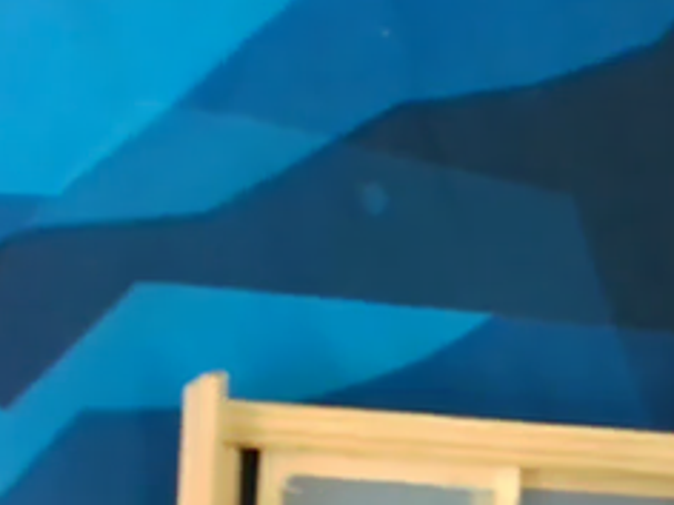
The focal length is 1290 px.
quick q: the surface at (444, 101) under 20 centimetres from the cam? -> no
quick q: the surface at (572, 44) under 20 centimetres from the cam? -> no
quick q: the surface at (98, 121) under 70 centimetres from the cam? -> yes
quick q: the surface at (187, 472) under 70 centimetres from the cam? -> yes
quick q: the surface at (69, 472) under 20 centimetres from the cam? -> no
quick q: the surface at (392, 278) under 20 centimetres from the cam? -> no
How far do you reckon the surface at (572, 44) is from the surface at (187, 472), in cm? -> 13.1 centimetres
